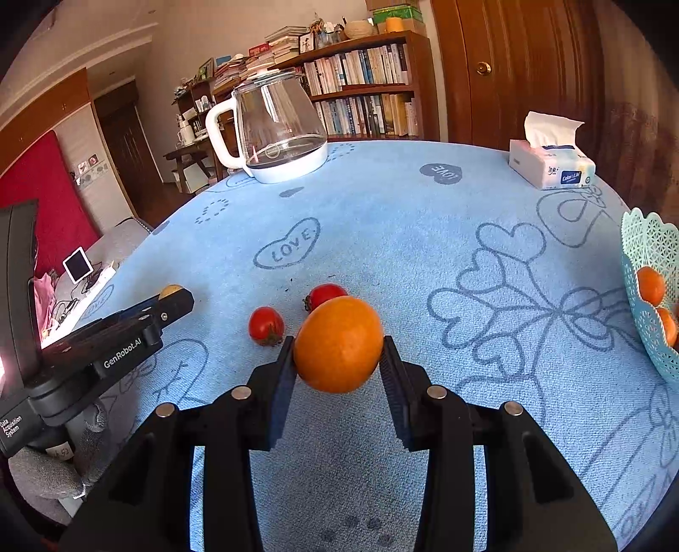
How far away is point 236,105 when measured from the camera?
1.135ft

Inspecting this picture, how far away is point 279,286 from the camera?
22.4cm

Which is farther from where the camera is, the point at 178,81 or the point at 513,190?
the point at 178,81

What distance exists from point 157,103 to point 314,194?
445.4cm

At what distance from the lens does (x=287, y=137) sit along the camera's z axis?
0.374m

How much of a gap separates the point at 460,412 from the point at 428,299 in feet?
0.411

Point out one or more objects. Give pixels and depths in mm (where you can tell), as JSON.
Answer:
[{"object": "tissue pack", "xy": [552, 168]}, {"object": "light blue lattice basket", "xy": [649, 263]}, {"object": "orange", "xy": [339, 345], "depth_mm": 98}]

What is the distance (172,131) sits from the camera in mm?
2827

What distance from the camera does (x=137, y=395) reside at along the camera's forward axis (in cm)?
15.5

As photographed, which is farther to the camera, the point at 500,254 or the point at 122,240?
the point at 122,240

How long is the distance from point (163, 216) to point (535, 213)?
331.8 centimetres

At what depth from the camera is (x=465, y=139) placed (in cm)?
106.5

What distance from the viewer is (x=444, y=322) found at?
0.543ft

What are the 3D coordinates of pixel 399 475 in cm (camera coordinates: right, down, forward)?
(3.2, 10.1, 10.3)

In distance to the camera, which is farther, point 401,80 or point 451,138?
point 451,138

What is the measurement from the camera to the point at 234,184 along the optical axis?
433mm

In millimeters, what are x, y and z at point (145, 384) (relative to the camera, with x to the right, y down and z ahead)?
(-163, 90, 164)

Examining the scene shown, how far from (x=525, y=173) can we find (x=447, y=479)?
40.5cm
